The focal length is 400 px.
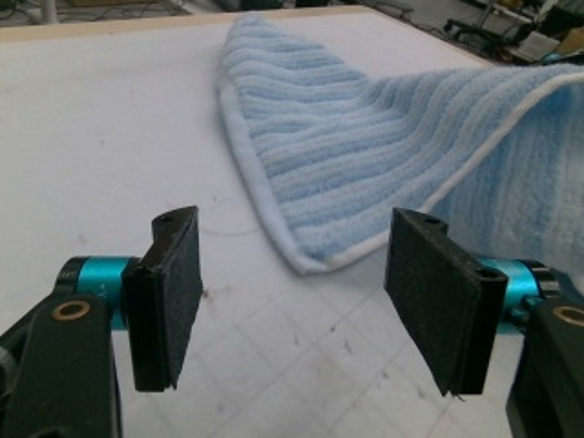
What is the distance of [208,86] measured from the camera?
287 mm

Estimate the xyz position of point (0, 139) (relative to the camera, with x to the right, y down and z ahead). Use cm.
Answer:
(-14.9, -4.1, 18.9)

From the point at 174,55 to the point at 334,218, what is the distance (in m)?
0.205

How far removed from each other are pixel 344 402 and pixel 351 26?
0.473 metres

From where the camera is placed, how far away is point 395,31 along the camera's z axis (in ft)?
1.735

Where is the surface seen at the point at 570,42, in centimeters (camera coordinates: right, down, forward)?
(171.4, -109.3, 260.9)

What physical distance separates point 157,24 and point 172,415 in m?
0.341

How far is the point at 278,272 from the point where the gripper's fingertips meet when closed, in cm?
6.5

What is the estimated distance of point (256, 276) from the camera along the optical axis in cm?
17.1

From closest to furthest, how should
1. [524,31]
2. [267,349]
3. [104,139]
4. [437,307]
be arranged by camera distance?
1. [437,307]
2. [267,349]
3. [104,139]
4. [524,31]

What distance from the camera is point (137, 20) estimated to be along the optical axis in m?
0.345

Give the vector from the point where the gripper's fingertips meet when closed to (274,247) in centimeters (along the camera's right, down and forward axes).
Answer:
(-0.8, 0.6, 7.3)

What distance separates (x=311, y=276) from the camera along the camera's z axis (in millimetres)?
180

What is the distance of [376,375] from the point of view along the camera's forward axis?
0.153 metres

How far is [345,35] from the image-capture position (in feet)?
1.523

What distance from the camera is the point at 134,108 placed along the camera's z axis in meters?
0.241

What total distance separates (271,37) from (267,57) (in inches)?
1.32

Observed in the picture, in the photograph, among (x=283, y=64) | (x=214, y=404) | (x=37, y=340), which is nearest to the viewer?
(x=37, y=340)

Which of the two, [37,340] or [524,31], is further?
[524,31]

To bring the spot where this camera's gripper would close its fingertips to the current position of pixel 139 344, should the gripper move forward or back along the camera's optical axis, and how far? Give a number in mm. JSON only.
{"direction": "back", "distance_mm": 44}

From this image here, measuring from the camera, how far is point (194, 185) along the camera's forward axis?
20.3 cm

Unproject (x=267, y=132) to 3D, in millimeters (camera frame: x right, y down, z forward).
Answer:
(-16, -54, 245)

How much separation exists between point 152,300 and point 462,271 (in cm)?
5.7

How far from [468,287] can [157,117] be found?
217 millimetres

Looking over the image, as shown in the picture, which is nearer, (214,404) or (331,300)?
(214,404)

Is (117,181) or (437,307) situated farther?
(117,181)

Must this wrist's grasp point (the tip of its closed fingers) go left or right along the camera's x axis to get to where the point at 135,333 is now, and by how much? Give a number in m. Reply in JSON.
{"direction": "left", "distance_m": 0.027}
